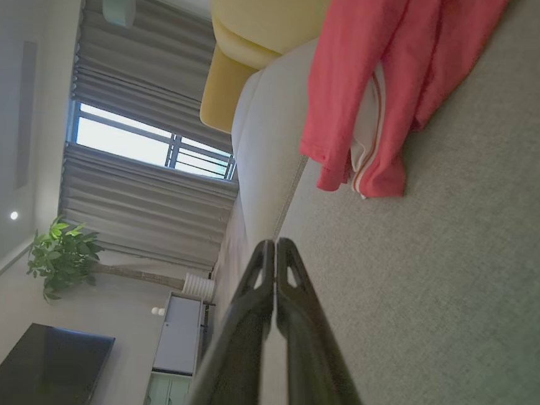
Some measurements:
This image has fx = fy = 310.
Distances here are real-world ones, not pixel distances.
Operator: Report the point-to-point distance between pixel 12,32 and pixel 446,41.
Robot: 368 cm
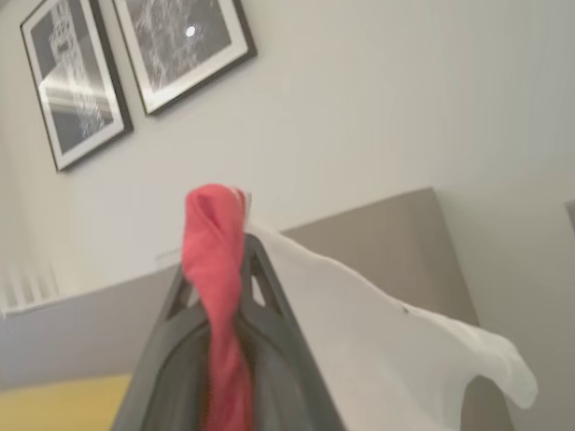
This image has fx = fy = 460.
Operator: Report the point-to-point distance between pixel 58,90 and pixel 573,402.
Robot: 166 cm
